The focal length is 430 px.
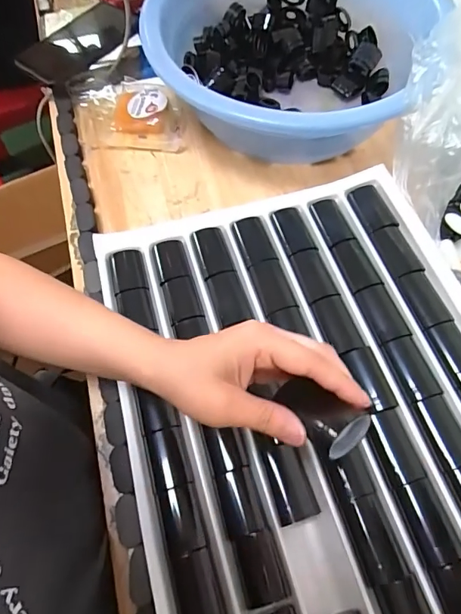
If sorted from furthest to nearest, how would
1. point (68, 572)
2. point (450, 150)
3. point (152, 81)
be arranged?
point (152, 81), point (450, 150), point (68, 572)

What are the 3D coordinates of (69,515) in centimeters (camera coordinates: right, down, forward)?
(-11.0, 14.1, 30.0)

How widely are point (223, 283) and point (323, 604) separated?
10.80 inches

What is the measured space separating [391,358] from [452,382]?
0.177 feet

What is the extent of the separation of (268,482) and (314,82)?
1.707ft

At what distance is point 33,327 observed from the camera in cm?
30.6

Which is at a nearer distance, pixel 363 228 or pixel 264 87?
pixel 363 228

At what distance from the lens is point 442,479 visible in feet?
1.138

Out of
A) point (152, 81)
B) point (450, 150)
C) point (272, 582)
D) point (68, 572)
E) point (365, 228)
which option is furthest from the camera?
point (152, 81)

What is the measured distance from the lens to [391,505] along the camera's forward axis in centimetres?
33.6

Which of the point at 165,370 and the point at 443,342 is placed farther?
the point at 443,342

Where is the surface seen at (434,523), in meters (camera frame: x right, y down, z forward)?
(0.155, 0.165, 0.331)

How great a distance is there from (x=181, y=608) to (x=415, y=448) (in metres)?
0.215

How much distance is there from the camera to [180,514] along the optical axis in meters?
0.339

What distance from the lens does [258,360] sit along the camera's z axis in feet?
0.845

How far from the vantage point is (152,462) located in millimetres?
359

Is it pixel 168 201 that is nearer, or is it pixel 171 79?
pixel 171 79

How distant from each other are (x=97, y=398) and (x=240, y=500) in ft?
0.512

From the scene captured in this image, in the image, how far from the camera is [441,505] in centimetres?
33.7

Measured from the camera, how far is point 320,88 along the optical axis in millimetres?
584

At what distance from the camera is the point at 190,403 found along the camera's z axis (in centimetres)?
26.8

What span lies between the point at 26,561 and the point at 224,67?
54.5 cm

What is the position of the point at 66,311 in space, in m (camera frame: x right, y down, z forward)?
(-0.119, 0.003, 0.315)
